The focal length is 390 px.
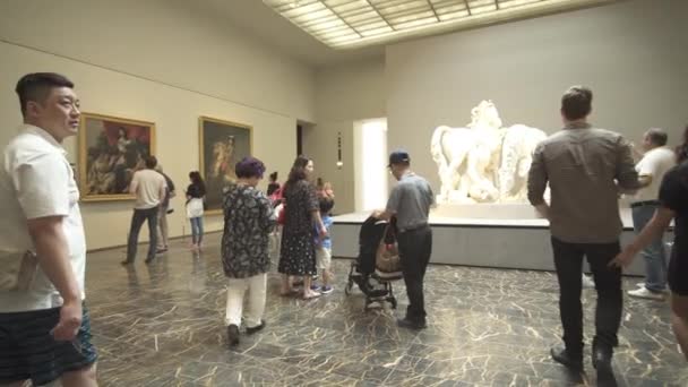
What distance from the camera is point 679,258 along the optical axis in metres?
1.67

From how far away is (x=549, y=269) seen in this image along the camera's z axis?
204 inches

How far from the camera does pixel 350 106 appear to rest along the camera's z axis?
14797 millimetres

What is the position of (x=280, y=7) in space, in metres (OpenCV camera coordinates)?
(-1.68, -4.90, 10.16)

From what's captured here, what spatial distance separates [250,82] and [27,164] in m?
11.7

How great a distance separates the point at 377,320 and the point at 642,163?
2.91 meters

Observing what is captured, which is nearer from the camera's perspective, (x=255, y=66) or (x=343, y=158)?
(x=255, y=66)

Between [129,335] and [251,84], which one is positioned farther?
[251,84]

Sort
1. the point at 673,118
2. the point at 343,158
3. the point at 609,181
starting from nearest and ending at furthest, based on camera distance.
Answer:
the point at 609,181, the point at 673,118, the point at 343,158

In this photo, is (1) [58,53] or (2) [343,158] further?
(2) [343,158]

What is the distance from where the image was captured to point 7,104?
6.35 m

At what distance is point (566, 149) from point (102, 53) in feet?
28.5

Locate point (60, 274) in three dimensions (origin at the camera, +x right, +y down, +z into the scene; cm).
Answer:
(-85, 24, 116)

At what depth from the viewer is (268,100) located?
42.3 ft

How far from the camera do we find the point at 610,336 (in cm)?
223

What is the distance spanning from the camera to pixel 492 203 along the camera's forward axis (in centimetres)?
743

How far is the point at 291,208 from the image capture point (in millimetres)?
4066

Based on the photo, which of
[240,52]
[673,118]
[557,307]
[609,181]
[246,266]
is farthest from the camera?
[240,52]

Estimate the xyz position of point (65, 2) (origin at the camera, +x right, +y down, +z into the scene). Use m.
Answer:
(-5.19, -3.54, 7.18)

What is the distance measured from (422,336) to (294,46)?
1220 cm

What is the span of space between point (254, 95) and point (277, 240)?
20.9 feet

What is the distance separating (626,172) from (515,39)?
944 centimetres

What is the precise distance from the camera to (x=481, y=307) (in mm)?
3789
